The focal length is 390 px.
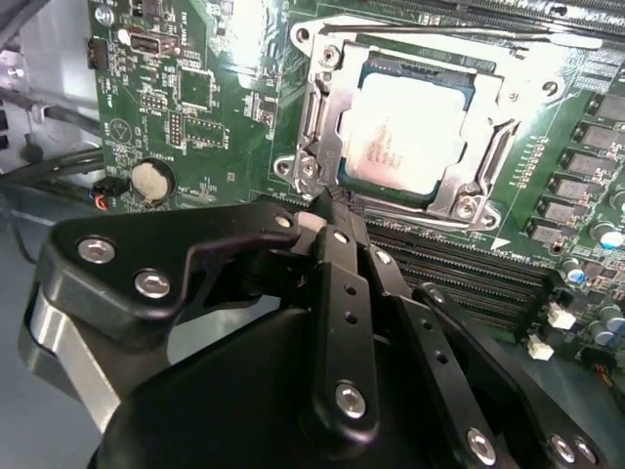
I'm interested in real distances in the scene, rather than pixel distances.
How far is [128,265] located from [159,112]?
0.132 meters

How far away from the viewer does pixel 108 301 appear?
0.064 metres

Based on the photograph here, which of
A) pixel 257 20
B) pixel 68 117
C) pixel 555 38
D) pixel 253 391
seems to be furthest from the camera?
pixel 68 117

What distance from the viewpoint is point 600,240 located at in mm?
154

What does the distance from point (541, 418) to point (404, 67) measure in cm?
11.9

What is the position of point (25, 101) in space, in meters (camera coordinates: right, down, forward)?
(-0.153, -0.071, 0.206)

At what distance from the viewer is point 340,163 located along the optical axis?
165 mm

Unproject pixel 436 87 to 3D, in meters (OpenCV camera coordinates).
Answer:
(0.046, -0.053, 0.142)

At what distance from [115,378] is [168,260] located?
0.023 metres

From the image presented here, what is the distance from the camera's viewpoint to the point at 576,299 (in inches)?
6.16

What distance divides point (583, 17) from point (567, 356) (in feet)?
0.504

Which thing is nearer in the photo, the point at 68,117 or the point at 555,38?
the point at 555,38

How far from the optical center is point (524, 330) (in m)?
0.179

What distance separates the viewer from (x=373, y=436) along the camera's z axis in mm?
60

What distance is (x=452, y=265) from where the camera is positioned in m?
0.181

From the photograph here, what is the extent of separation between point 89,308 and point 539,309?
6.91 inches

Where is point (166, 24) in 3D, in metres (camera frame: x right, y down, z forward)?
(-0.060, -0.087, 0.161)

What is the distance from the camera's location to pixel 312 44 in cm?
15.0

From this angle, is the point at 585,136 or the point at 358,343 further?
the point at 585,136

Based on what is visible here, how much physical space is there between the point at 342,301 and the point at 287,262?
0.027 m

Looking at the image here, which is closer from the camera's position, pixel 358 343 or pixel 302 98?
pixel 358 343

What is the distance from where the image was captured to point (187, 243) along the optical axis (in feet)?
0.273

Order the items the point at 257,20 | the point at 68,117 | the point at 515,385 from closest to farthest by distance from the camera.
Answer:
the point at 515,385
the point at 257,20
the point at 68,117
